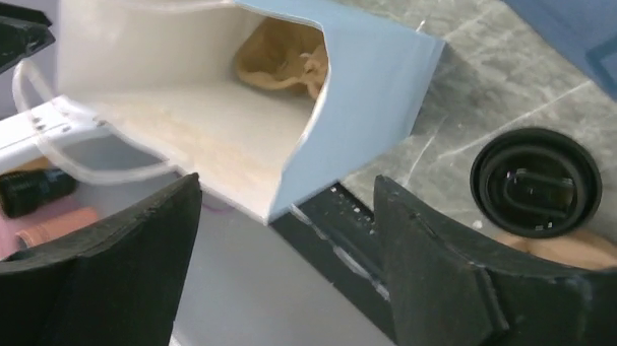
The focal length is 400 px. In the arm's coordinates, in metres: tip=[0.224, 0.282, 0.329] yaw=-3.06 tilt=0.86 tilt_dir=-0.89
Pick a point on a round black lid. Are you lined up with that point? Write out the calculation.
Round black lid: pixel (534, 179)
Spot straight below the gripper: (466, 102)
Gap right in the image ≈ 0.072 m
Gap up in the image ≈ -0.042 m
Image right, in the arm's axes = (cos(yaw), sin(yaw)) = (cos(-3.06), sin(-3.06)) = (-0.997, -0.082)
Image up, in the arm's axes = (-sin(yaw), cos(yaw)) = (0.082, -0.997)
Move = gap right * image right + gap up * image up = 0.072 * (-0.997, -0.082) + (-0.042) * (0.082, -0.997) = (-0.075, 0.036) m
Goal = tip + move = (0.224, 0.282) + (-0.075, 0.036) = (0.149, 0.318) m
Length of the move = sqrt((-0.075)^2 + 0.036^2) = 0.083 m
Lined up (within 0.02 m)? 0.083 >= 0.02, so no
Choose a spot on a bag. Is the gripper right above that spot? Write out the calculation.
Bag: pixel (145, 59)
Spot straight below the gripper: (466, 102)
Gap right in the image ≈ -0.228 m
Gap up in the image ≈ 0.045 m
Image right, in the arm's axes = (cos(yaw), sin(yaw)) = (cos(-3.06), sin(-3.06)) = (-0.997, -0.082)
Image up, in the arm's axes = (-sin(yaw), cos(yaw)) = (0.082, -0.997)
Move = gap right * image right + gap up * image up = -0.228 * (-0.997, -0.082) + 0.045 * (0.082, -0.997) = (0.231, -0.026) m
Goal = tip + move = (0.224, 0.282) + (0.231, -0.026) = (0.455, 0.256) m
Length of the move = sqrt(0.231^2 + (-0.026)^2) = 0.232 m
Lined up (within 0.02 m)? 0.232 >= 0.02, so no
